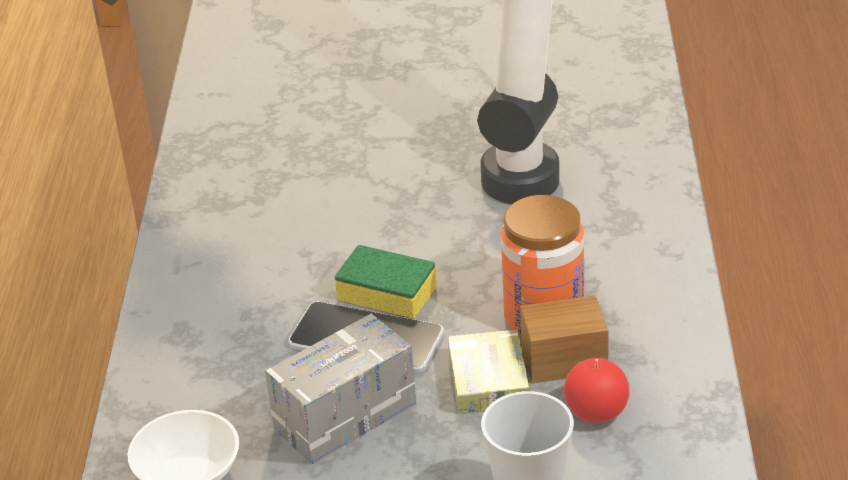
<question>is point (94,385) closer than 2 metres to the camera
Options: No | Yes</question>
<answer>No</answer>
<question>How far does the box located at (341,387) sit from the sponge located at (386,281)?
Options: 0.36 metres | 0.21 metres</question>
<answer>0.21 metres</answer>
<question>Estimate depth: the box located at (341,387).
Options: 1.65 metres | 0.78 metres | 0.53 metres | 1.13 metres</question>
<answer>1.65 metres</answer>
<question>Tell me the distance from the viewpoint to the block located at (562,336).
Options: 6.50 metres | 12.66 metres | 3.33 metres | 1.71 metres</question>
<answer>1.71 metres</answer>
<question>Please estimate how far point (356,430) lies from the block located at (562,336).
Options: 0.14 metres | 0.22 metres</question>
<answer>0.22 metres</answer>
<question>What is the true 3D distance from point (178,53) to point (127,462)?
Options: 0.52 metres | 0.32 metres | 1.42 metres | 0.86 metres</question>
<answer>1.42 metres</answer>
